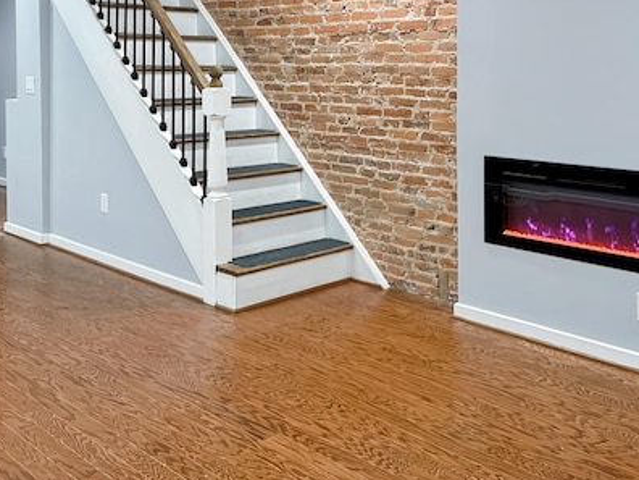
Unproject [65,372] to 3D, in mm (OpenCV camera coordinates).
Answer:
(-1111, 577, 3642)

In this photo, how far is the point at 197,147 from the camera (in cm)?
526

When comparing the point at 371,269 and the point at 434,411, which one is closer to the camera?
the point at 434,411

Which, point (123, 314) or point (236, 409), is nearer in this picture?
point (236, 409)

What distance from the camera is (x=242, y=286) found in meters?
4.48

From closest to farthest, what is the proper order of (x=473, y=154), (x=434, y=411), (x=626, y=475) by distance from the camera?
(x=626, y=475) < (x=434, y=411) < (x=473, y=154)

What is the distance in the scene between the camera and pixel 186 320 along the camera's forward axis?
435 centimetres

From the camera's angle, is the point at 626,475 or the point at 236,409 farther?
the point at 236,409

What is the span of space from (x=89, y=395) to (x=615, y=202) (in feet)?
7.94

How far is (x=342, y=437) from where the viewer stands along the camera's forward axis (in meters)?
3.01

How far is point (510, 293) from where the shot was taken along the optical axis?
4.04 meters

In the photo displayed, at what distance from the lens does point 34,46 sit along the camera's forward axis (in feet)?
19.4

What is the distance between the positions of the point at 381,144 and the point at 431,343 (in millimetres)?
1366

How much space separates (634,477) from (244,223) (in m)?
2.74

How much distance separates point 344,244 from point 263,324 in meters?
0.98

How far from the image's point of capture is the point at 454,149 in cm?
438

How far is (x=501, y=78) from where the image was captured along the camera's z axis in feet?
12.8

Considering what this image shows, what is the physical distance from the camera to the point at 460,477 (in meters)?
2.70

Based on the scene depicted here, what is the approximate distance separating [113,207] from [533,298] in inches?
113

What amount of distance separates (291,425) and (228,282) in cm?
152

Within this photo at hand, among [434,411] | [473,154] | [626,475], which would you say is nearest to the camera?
[626,475]

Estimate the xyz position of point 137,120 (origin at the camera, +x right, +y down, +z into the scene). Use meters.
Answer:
(-1.12, -0.74, 5.00)

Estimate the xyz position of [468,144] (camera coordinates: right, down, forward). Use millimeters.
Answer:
(777, -495, 4118)
